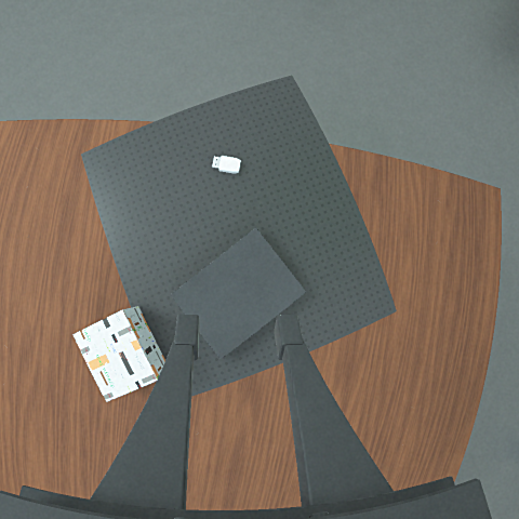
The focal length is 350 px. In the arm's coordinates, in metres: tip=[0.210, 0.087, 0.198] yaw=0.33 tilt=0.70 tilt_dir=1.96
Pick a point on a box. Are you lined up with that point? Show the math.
Box: at (239, 293)
Spot straight below the gripper: (232, 298)
Error right in the image ≈ 0.007 m
Error up in the image ≈ 0.006 m
Image right, in the arm's axes = (cos(yaw), sin(yaw)) = (cos(0.33), sin(0.33)) = (0.946, 0.324)
Image up, in the arm's axes = (-sin(yaw), cos(yaw)) = (-0.324, 0.946)
Move = error right × image right + error up × image up = 0.007 × (0.946, 0.324) + 0.006 × (-0.324, 0.946) = (0.005, 0.008) m
New position = tip + move = (0.210, 0.087) + (0.005, 0.008) = (0.215, 0.095) m
Distance to move = √(0.005² + 0.008²) = 0.009 m
Lined up (within 0.02 m)? 0.009 < 0.02, so yes
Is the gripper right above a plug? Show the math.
Plug: at (226, 164)
Spot straight below the gripper: (232, 298)
Error right in the image ≈ -0.008 m
Error up in the image ≈ 0.160 m
Image right, in the arm's axes = (cos(yaw), sin(yaw)) = (cos(0.33), sin(0.33)) = (0.946, 0.324)
Image up, in the arm's axes = (-sin(yaw), cos(yaw)) = (-0.324, 0.946)
Move = error right × image right + error up × image up = -0.008 × (0.946, 0.324) + 0.160 × (-0.324, 0.946) = (-0.059, 0.149) m
New position = tip + move = (0.210, 0.087) + (-0.059, 0.149) = (0.151, 0.236) m
Distance to move = √((-0.059)² + 0.149²) = 0.160 m
Lined up (within 0.02 m)? 0.160 ≥ 0.02, so no
